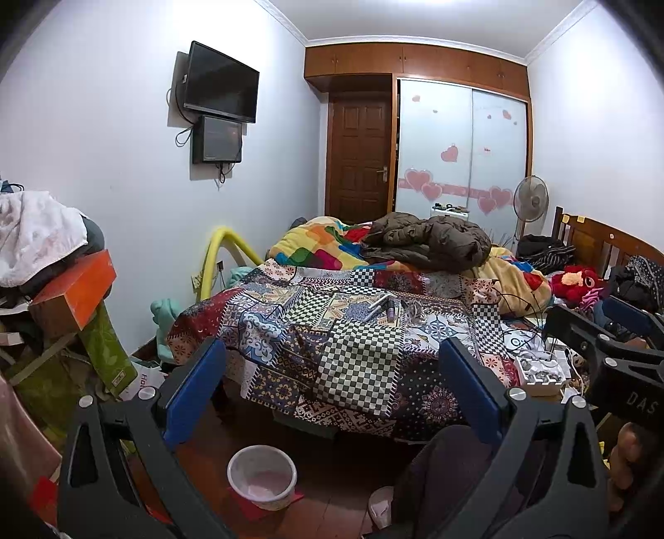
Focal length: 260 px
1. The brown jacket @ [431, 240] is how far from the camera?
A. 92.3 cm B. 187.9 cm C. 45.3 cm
A.
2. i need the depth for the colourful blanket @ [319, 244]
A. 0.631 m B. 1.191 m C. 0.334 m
B.
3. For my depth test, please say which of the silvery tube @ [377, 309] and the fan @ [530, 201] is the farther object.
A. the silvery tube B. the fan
B.
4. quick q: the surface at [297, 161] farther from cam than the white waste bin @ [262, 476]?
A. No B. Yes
B.
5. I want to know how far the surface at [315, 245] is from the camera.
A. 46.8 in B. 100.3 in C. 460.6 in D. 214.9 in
A.
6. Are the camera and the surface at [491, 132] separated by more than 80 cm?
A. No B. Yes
B.
